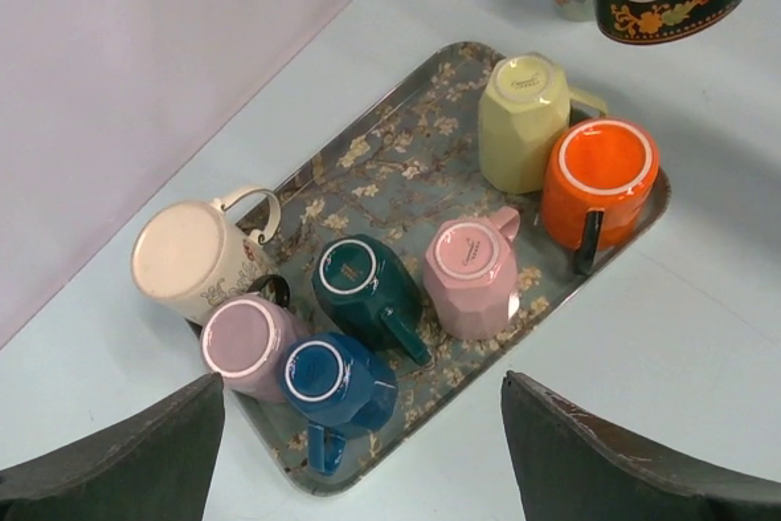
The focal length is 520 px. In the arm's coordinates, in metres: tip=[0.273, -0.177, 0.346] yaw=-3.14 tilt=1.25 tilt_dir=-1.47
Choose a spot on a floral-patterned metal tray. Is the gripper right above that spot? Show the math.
Floral-patterned metal tray: at (397, 175)
Where the gripper would land: (473, 470)
Gap right in the picture ≈ -0.057 m
Gap up in the picture ≈ 0.308 m
Picture right, in the arm's axes = (cos(yaw), sin(yaw)) = (cos(-3.14), sin(-3.14)) = (-1.000, -0.002)
Picture up, in the arm's axes = (-sin(yaw), cos(yaw)) = (0.002, -1.000)
Move = gap right * picture right + gap up * picture up = -0.057 * (-1.000, -0.002) + 0.308 * (0.002, -1.000) = (0.058, -0.308) m
Target = tip + move = (0.273, -0.177) + (0.058, -0.308) = (0.331, -0.485) m
Length of the move = sqrt(0.058^2 + (-0.308)^2) = 0.313 m
Lined up (within 0.02 m)? 0.313 >= 0.02, so no
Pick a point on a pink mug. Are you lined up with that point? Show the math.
Pink mug: at (471, 261)
Where the gripper would land: (473, 470)
Gap right in the picture ≈ 0.020 m
Gap up in the picture ≈ 0.142 m
Picture right, in the arm's axes = (cos(yaw), sin(yaw)) = (cos(-3.14), sin(-3.14)) = (-1.000, -0.002)
Picture up, in the arm's axes = (-sin(yaw), cos(yaw)) = (0.002, -1.000)
Move = gap right * picture right + gap up * picture up = 0.020 * (-1.000, -0.002) + 0.142 * (0.002, -1.000) = (-0.020, -0.142) m
Target = tip + move = (0.273, -0.177) + (-0.020, -0.142) = (0.253, -0.319) m
Length of the move = sqrt((-0.020)^2 + (-0.142)^2) = 0.143 m
Lined up (within 0.02 m)? 0.143 >= 0.02, so no
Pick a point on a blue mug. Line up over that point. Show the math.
Blue mug: at (332, 381)
Where the gripper would land: (473, 470)
Gap right in the picture ≈ -0.088 m
Gap up in the picture ≈ 0.058 m
Picture right, in the arm's axes = (cos(yaw), sin(yaw)) = (cos(-3.14), sin(-3.14)) = (-1.000, -0.002)
Picture up, in the arm's axes = (-sin(yaw), cos(yaw)) = (0.002, -1.000)
Move = gap right * picture right + gap up * picture up = -0.088 * (-1.000, -0.002) + 0.058 * (0.002, -1.000) = (0.088, -0.058) m
Target = tip + move = (0.273, -0.177) + (0.088, -0.058) = (0.361, -0.235) m
Length of the move = sqrt(0.088^2 + (-0.058)^2) = 0.105 m
Lined up to begin with (within 0.02 m)? 0.105 >= 0.02, so no
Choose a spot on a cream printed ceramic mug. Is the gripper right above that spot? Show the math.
Cream printed ceramic mug: at (195, 259)
Where the gripper would land: (473, 470)
Gap right in the picture ≈ -0.220 m
Gap up in the picture ≈ 0.177 m
Picture right, in the arm's axes = (cos(yaw), sin(yaw)) = (cos(-3.14), sin(-3.14)) = (-1.000, -0.002)
Picture up, in the arm's axes = (-sin(yaw), cos(yaw)) = (0.002, -1.000)
Move = gap right * picture right + gap up * picture up = -0.220 * (-1.000, -0.002) + 0.177 * (0.002, -1.000) = (0.220, -0.177) m
Target = tip + move = (0.273, -0.177) + (0.220, -0.177) = (0.493, -0.354) m
Length of the move = sqrt(0.220^2 + (-0.177)^2) = 0.282 m
Lined up (within 0.02 m)? 0.282 >= 0.02, so no
